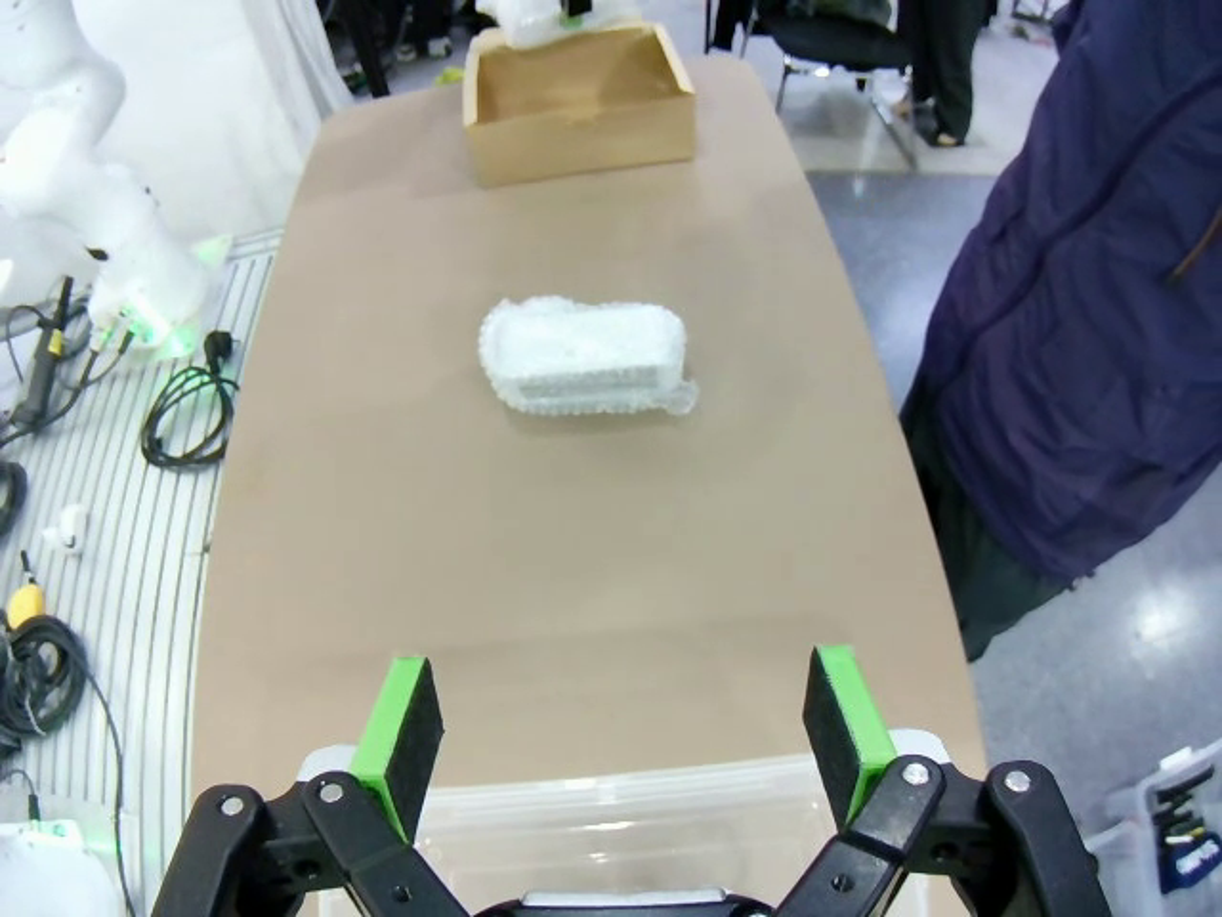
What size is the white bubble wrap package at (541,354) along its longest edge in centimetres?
~15.1 centimetres
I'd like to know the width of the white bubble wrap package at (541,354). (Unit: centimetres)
~8.3 centimetres
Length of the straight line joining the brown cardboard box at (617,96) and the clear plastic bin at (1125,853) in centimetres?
~164.6 centimetres
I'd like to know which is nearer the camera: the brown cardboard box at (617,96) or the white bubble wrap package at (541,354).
the white bubble wrap package
